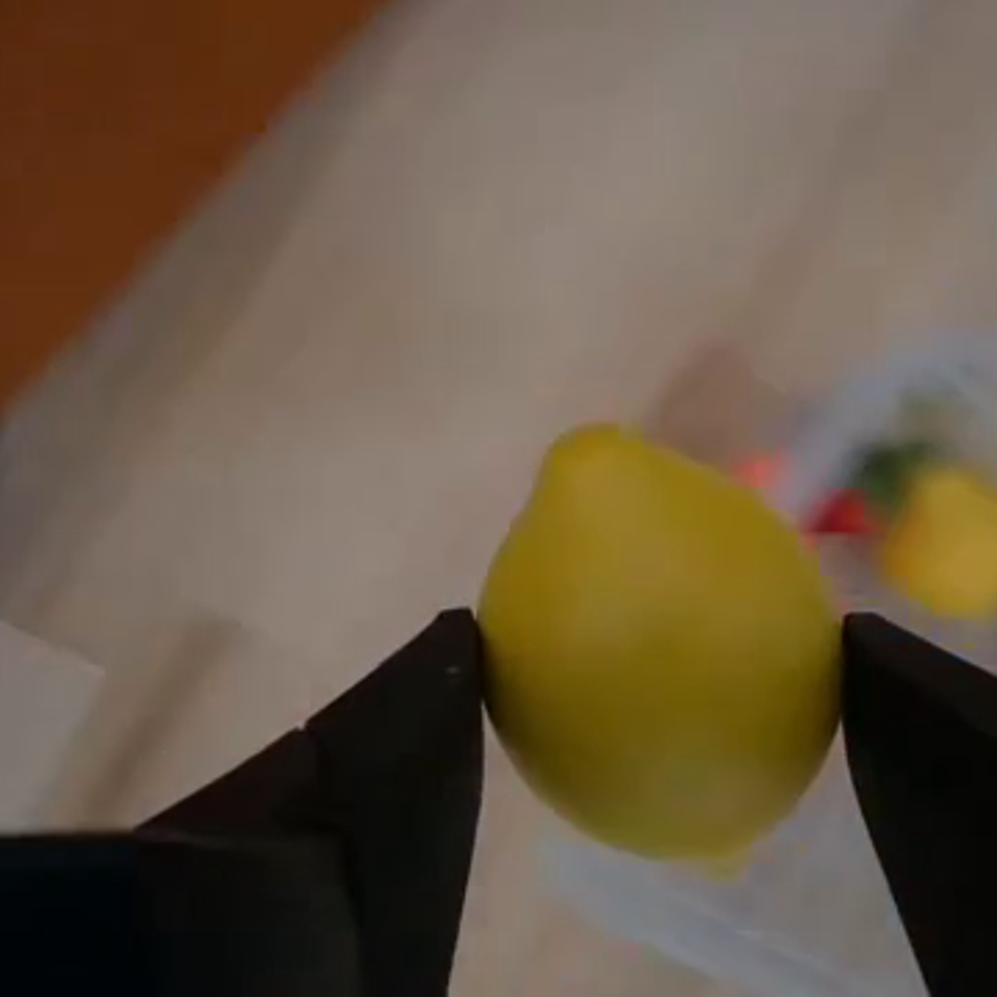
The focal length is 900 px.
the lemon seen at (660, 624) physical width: 1.7 in
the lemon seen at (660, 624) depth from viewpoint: 3.6 in
